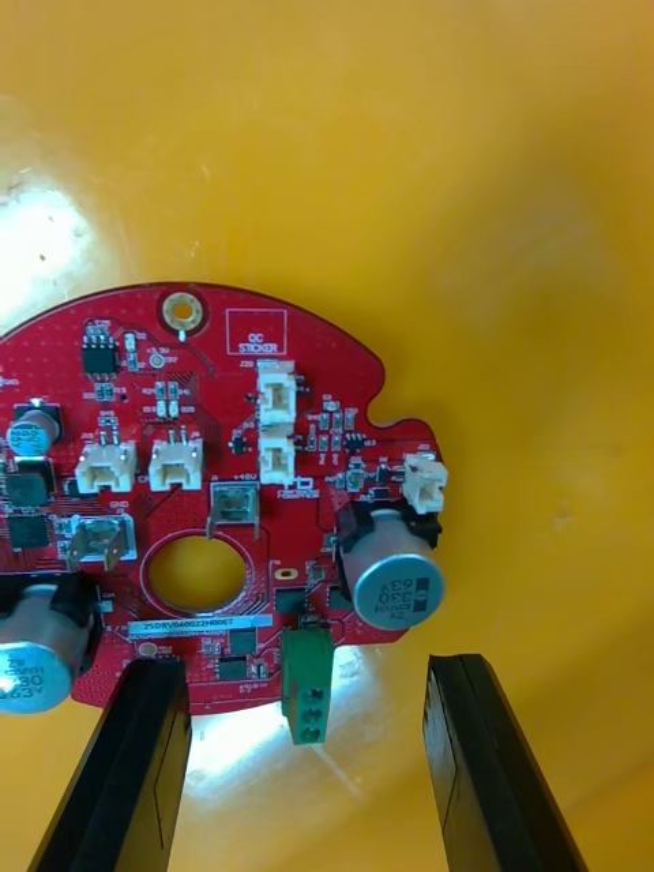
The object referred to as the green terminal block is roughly 2.5 centimetres long.
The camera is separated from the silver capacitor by 8.7 centimetres.
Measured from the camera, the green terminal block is 10.2 centimetres away.
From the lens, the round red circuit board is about 9.0 centimetres away.
